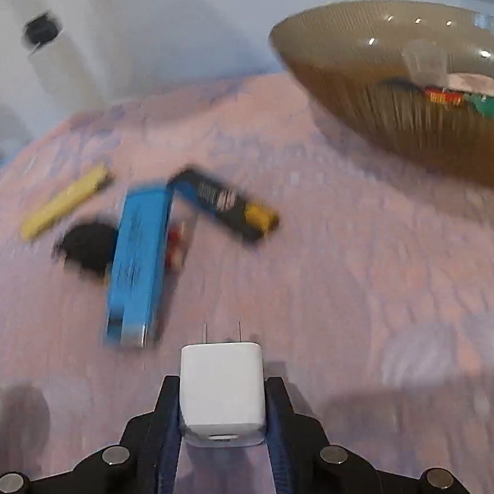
> For a two-finger grasp, how wide is the white charger cube? Give it in centimetres. No need to be exact. Number only.
3
> Do you think the brown ribbed bowl or the white charger cube is closer to the camera?
white charger cube
> camera to the yellow lighter distance pls
Give it in centimetres. No need to be exact. Number only.
24
